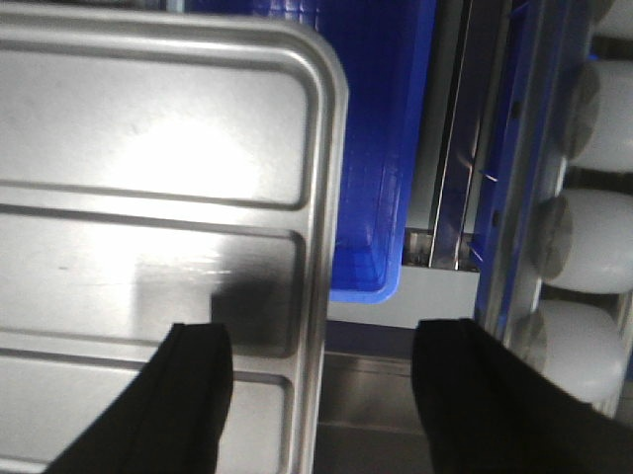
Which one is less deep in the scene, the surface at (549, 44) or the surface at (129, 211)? The surface at (129, 211).
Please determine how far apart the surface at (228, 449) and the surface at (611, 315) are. About 14.4 centimetres.
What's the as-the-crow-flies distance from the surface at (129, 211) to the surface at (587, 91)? About 14.6 centimetres.
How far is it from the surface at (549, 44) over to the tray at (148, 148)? About 13.4 centimetres.
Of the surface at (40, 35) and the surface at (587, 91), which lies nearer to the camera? The surface at (40, 35).
